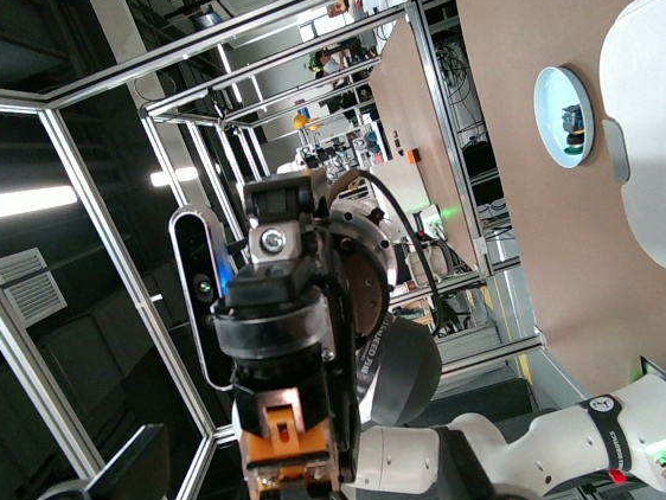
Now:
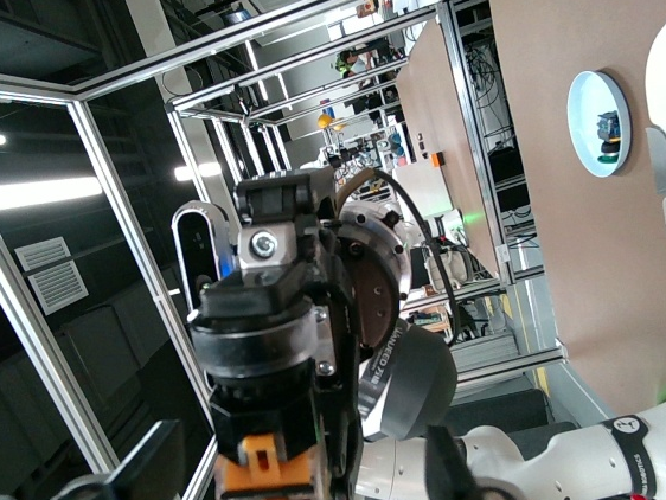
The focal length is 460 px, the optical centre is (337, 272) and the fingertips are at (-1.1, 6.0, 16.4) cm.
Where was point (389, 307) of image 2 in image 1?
[379, 297]
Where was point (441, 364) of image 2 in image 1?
[426, 352]
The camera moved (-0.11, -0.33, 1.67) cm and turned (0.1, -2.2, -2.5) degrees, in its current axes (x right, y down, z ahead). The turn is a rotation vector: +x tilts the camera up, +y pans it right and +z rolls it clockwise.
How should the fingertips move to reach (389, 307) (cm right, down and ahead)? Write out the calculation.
Same point in image 1: (379, 297)
Lens distortion: small
Corrected for the turn = (379, 297) rotated by (-0.1, 2.2, 2.5) degrees = (396, 300)
Parallax in x = 396 - 389 = 7 px, too small to triangulate
Depth: about 27.6 cm
Right of the camera = (x - centre x) * depth / focal length = (389 - 337) * 27.6 / 460 = 3.1 cm
Down from the camera = (y - centre y) * depth / focal length = (307 - 272) * 27.6 / 460 = 2.1 cm
Offset = (right, down, depth) - fingertips = (3.1, 2.1, 27.6) - (-1.1, 6.0, 16.4) = (4.2, -3.9, 11.2) cm
Between the fingers? no
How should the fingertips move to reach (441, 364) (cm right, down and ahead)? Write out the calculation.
Same point in image 1: (426, 352)
Lens distortion: small
Corrected for the turn = (426, 352) rotated by (-0.1, 2.2, 2.5) degrees = (441, 358)
Parallax in y = 358 - 364 = -6 px, too small to triangulate
Depth: about 36.9 cm
Right of the camera = (x - centre x) * depth / focal length = (441 - 337) * 36.9 / 460 = 8.3 cm
Down from the camera = (y - centre y) * depth / focal length = (364 - 272) * 36.9 / 460 = 7.4 cm
Offset = (right, down, depth) - fingertips = (8.3, 7.4, 36.9) - (-1.1, 6.0, 16.4) = (9.4, 1.4, 20.5) cm
Between the fingers? no
